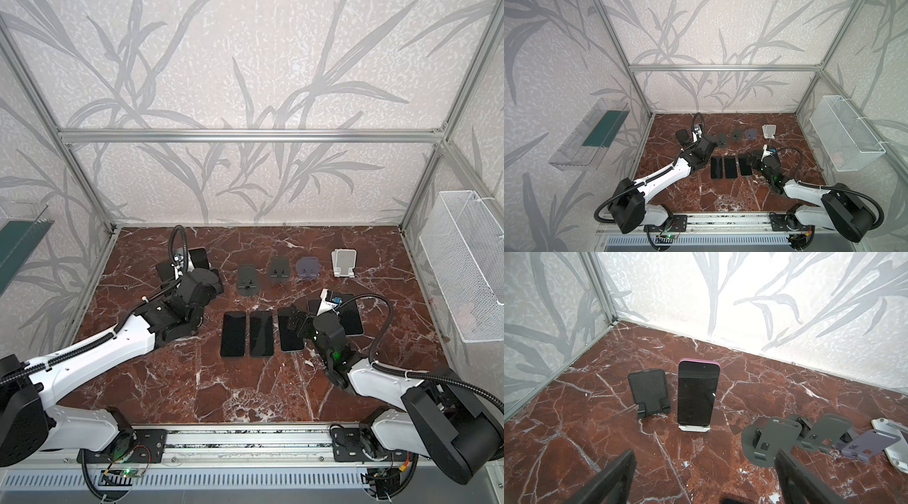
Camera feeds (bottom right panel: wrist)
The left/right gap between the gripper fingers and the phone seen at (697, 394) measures 11 mm to the left.
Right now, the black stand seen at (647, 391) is 231 mm from the gripper tips.
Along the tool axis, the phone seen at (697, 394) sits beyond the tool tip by 159 mm.
